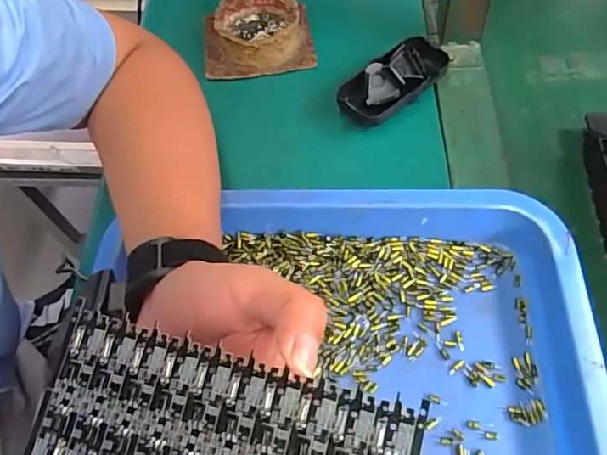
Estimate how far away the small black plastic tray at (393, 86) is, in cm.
48.1
